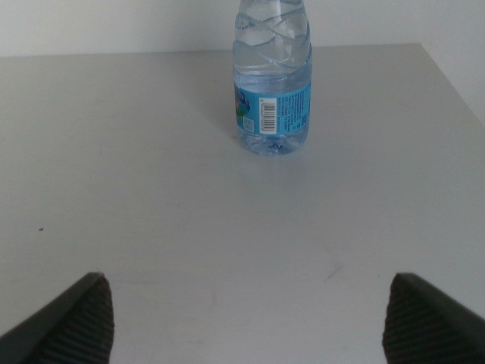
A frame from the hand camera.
1. side-to-side offset of the bottle from fingertips
In millimetres, please. Digits only. Use signs: + is right.
33
2. After going 600 mm forward, am I still short of the bottle?
No.
3. What is the vertical displacement of the bottle from the gripper axis in the tool frame? In millimetres, please. Digits only. Use signs: + is up.
14
